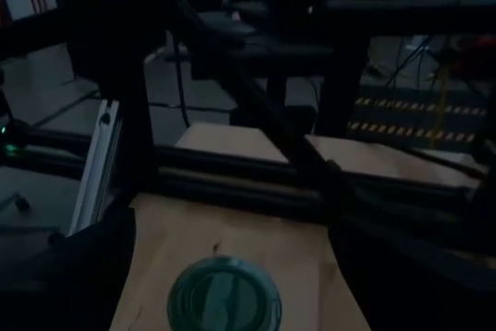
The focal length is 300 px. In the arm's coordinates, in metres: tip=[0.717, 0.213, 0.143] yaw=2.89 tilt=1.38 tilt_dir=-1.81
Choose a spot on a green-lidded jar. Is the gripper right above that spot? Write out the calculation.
Green-lidded jar: at (223, 302)
Where the gripper would land: (238, 276)
Gap right in the image ≈ -0.006 m
Gap up in the image ≈ -0.012 m
Image right, in the arm's axes = (cos(yaw), sin(yaw)) = (cos(2.89), sin(2.89)) = (-0.969, 0.249)
Image up, in the arm's axes = (-sin(yaw), cos(yaw)) = (-0.249, -0.969)
Move = gap right * image right + gap up * image up = -0.006 * (-0.969, 0.249) + (-0.012) * (-0.249, -0.969) = (0.009, 0.010) m
Goal = tip + move = (0.717, 0.213) + (0.009, 0.010) = (0.726, 0.223) m
Distance to move = sqrt(0.009^2 + 0.010^2) = 0.013 m
Lined up (within 0.02 m)? 0.013 < 0.02, so yes
